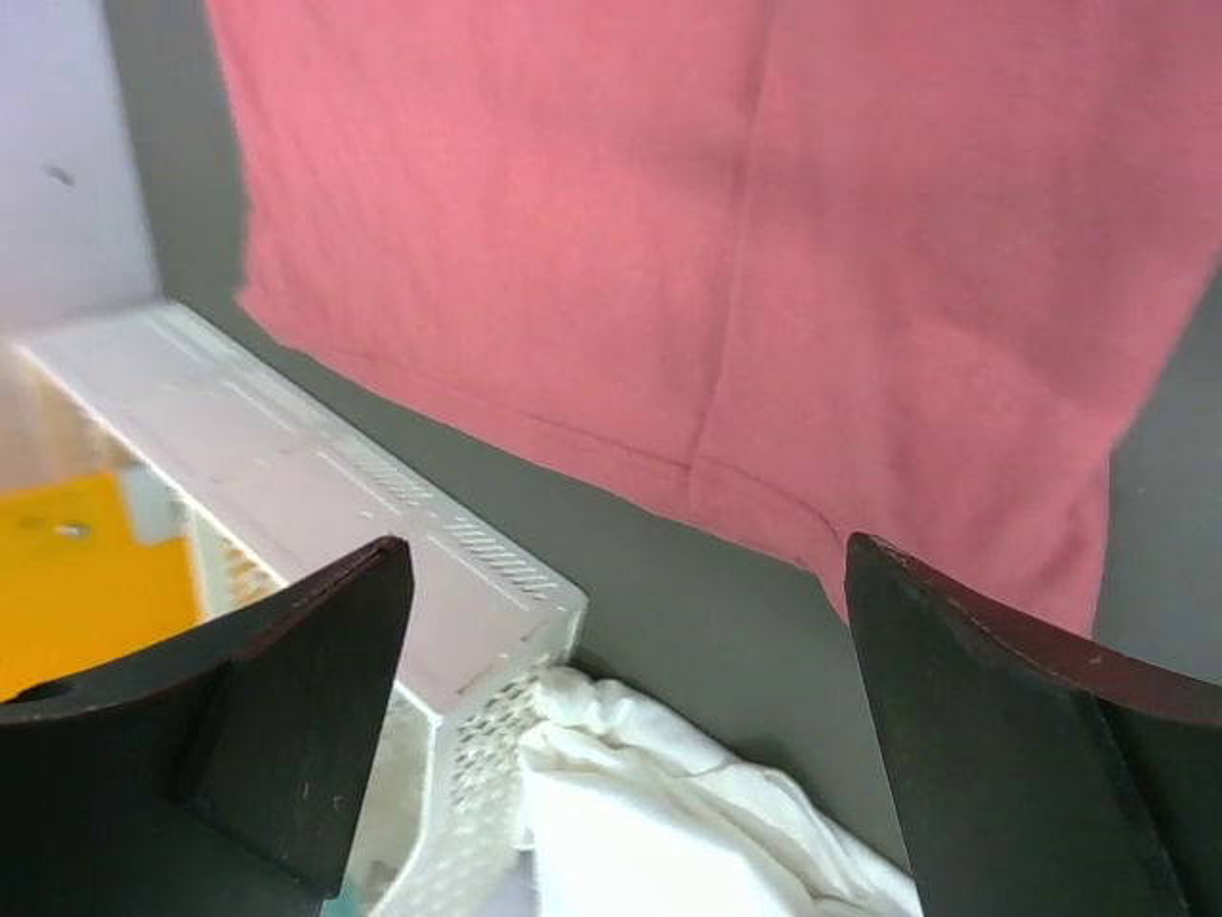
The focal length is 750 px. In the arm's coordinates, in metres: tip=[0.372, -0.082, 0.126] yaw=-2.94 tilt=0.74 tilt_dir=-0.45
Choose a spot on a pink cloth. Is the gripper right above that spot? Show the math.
Pink cloth: at (799, 276)
Where the gripper would land: (826, 406)
Gap right in the picture ≈ -0.011 m
Gap up in the picture ≈ 0.037 m
Picture right, in the arm's axes = (cos(yaw), sin(yaw)) = (cos(-2.94), sin(-2.94)) = (-0.980, -0.200)
Picture up, in the arm's axes = (-sin(yaw), cos(yaw)) = (0.200, -0.980)
Move = gap right × picture right + gap up × picture up = -0.011 × (-0.980, -0.200) + 0.037 × (0.200, -0.980) = (0.018, -0.034) m
Target = tip + move = (0.372, -0.082) + (0.018, -0.034) = (0.390, -0.116) m
Distance to move = √(0.018² + (-0.034)²) = 0.038 m
Lined up (within 0.02 m)? 0.038 ≥ 0.02, so no
